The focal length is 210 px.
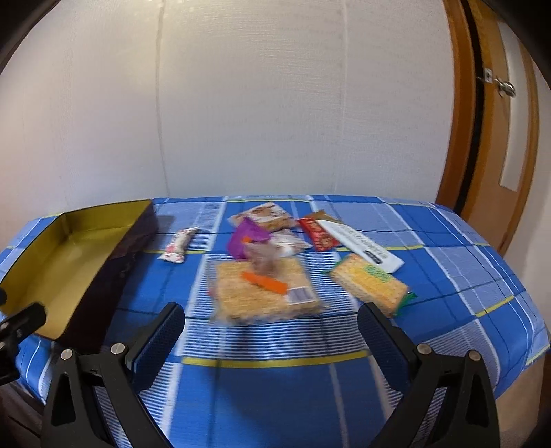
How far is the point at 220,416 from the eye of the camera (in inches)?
4.51

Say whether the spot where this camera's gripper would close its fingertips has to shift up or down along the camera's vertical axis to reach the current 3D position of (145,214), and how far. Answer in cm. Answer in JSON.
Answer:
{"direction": "up", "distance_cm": 7.5}

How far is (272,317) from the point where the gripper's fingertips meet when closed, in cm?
5.8

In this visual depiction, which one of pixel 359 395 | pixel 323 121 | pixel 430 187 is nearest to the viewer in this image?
pixel 359 395

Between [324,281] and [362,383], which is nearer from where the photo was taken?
[362,383]

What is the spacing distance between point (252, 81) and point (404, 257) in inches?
16.56

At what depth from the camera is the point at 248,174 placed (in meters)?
0.447

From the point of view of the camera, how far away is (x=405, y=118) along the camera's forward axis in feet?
1.234

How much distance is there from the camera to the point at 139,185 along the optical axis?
0.433 meters

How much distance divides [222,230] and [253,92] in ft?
0.933

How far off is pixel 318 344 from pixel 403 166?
1.637ft

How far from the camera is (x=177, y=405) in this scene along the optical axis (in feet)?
0.382

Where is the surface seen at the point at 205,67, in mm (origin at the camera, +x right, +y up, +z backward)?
(-133, 348, -303)

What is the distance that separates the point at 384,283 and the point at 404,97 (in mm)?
455

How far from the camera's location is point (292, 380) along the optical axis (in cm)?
14.3

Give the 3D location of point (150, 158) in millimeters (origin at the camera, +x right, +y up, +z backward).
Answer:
(-278, 189, -400)

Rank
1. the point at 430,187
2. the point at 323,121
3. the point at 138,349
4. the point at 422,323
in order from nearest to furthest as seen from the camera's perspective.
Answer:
the point at 138,349, the point at 422,323, the point at 323,121, the point at 430,187

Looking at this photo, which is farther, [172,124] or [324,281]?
[172,124]

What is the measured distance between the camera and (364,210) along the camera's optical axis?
385 millimetres

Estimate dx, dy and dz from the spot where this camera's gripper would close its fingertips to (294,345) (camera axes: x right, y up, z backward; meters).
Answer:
(0.019, -0.056, -0.041)

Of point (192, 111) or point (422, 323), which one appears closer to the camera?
point (422, 323)

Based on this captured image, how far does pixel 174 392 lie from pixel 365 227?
1.147ft

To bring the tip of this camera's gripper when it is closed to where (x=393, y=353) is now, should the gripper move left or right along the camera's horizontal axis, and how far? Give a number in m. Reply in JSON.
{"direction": "right", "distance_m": 0.047}

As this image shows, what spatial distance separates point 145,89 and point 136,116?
6.6 cm

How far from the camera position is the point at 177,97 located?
33.3cm

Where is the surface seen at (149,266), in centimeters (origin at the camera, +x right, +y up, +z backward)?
(-16.5, -3.5, -25.0)

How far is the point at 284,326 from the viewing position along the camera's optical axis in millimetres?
187
